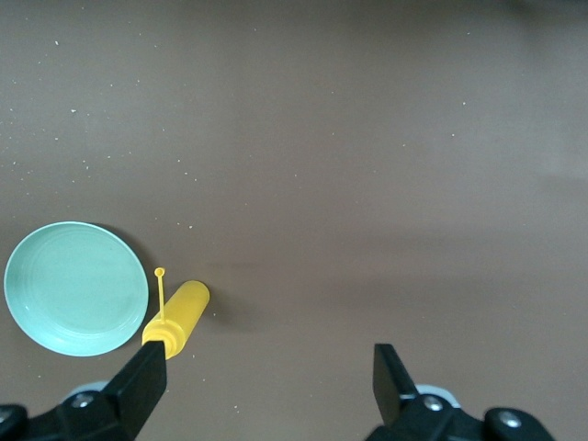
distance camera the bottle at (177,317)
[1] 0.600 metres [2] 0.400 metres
[2]
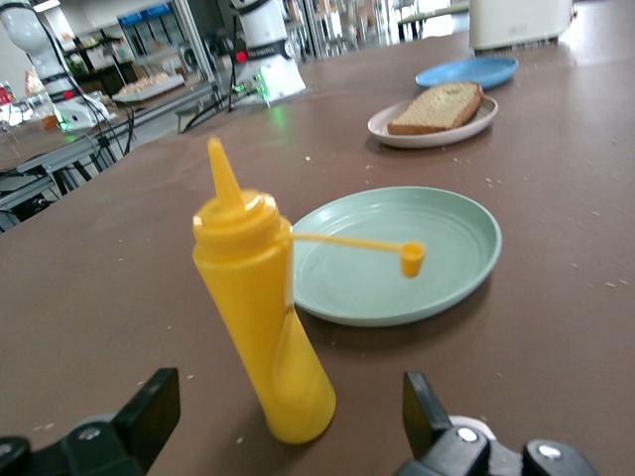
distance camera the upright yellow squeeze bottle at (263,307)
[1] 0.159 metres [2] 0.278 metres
[1]
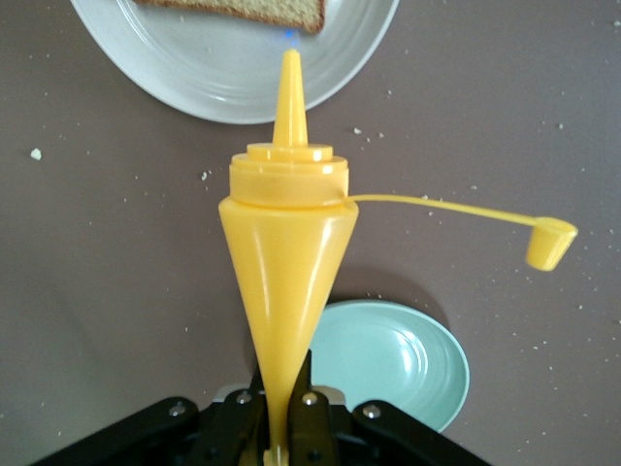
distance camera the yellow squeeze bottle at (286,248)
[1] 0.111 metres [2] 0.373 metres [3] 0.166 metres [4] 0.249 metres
[1]
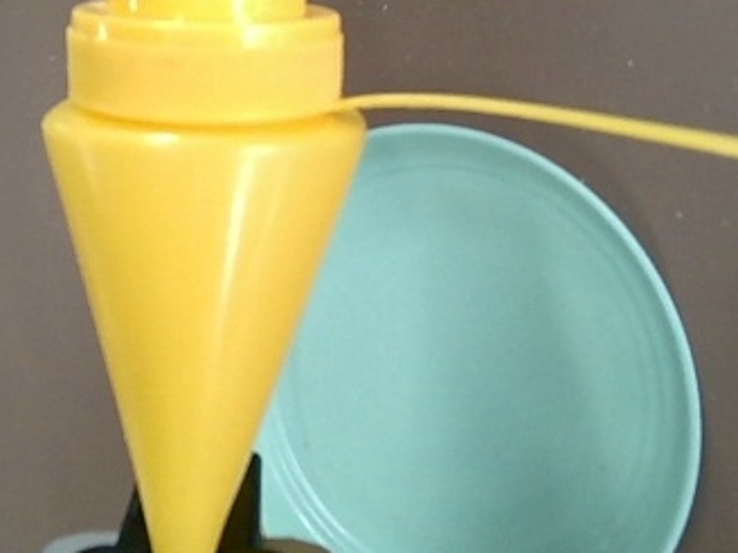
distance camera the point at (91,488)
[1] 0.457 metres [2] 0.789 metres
[1]
